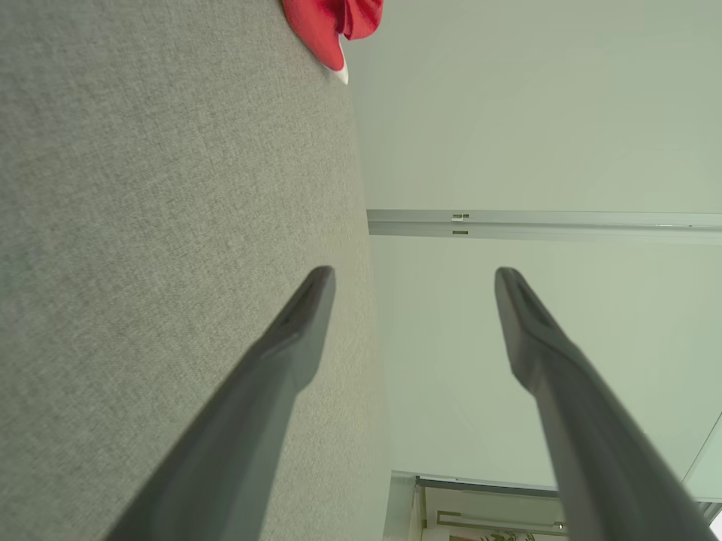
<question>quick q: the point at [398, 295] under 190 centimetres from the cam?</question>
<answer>yep</answer>
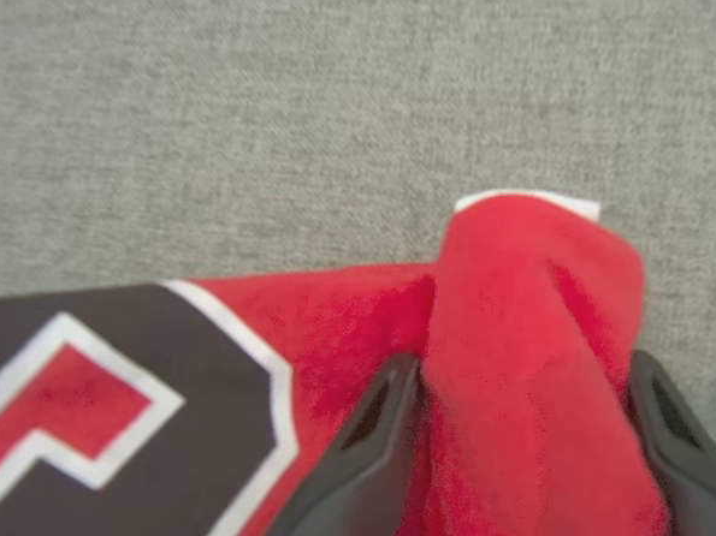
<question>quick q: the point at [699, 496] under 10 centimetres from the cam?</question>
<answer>yep</answer>
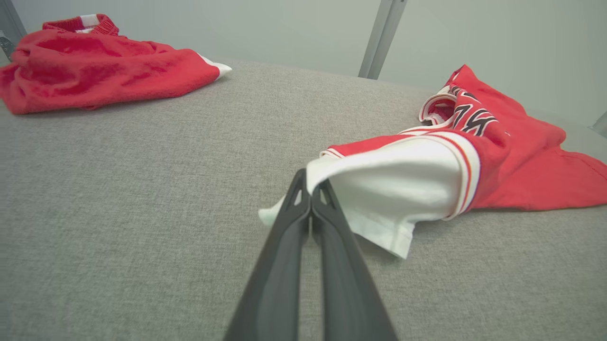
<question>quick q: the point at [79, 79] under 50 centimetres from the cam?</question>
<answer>yep</answer>
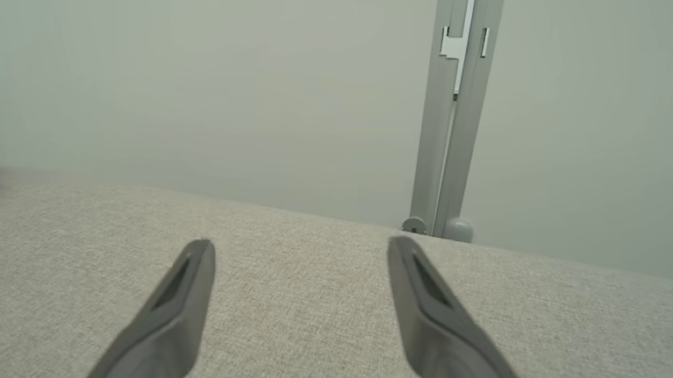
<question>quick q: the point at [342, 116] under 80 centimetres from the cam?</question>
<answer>yep</answer>
